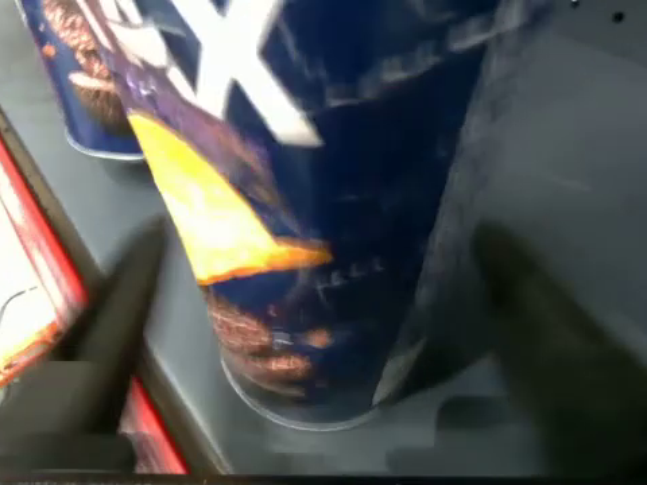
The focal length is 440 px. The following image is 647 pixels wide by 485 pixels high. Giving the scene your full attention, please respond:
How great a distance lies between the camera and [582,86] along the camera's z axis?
0.275m

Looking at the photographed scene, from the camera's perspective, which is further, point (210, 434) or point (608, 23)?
point (608, 23)

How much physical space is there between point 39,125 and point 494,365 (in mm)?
277

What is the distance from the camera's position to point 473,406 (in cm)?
15.7

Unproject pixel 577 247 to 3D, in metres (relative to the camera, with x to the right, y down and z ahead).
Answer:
(0.111, 0.002, 0.202)

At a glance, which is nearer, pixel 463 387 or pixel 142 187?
pixel 463 387

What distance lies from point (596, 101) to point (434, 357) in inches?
7.77

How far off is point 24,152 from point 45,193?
4.2cm

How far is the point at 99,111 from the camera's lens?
0.546ft

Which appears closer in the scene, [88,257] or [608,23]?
[88,257]

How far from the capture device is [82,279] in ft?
0.607

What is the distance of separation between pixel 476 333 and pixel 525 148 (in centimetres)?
11.9

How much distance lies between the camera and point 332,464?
14.4 centimetres

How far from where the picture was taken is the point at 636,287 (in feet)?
0.622

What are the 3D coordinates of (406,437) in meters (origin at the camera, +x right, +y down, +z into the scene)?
(0.028, 0.065, 0.150)

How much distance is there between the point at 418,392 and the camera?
6.27 inches

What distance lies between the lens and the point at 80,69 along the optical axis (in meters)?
0.156

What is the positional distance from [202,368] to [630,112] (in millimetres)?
266

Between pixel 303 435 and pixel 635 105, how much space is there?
0.848 ft

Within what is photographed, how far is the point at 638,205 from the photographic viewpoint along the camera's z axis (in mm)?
218

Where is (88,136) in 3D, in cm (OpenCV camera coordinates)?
(-9.7, -4.4, 17.7)
